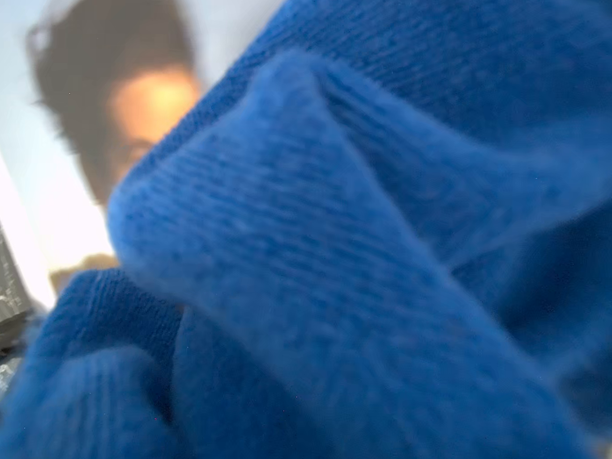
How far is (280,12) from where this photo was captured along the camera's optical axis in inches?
2.54

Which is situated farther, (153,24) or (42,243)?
(42,243)

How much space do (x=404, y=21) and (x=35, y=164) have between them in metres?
0.137

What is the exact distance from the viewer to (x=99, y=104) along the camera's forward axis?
0.303ft

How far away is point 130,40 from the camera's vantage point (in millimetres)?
83

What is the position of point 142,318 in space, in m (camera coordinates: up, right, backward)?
(-0.023, -0.045, -0.079)

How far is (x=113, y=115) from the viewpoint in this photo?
92 millimetres

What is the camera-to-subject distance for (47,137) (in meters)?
0.103

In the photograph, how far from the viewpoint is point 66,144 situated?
0.332ft

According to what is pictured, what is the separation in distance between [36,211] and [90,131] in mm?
50

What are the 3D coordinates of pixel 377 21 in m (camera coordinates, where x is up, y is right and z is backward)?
(0.040, 0.014, -0.062)

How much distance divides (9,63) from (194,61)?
7.9 cm

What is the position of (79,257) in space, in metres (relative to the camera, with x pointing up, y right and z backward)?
(-0.011, -0.096, -0.118)

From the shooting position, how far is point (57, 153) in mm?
104

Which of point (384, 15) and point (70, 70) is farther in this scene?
point (70, 70)

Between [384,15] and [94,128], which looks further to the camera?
[94,128]

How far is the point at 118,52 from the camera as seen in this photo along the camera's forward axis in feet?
0.278

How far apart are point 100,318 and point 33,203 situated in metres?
0.080

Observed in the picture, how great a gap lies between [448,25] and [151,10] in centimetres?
7.7

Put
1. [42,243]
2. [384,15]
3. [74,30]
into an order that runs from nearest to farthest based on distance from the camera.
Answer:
1. [384,15]
2. [74,30]
3. [42,243]

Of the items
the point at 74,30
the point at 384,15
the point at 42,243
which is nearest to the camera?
the point at 384,15

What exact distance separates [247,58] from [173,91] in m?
0.031

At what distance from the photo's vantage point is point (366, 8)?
0.203 feet
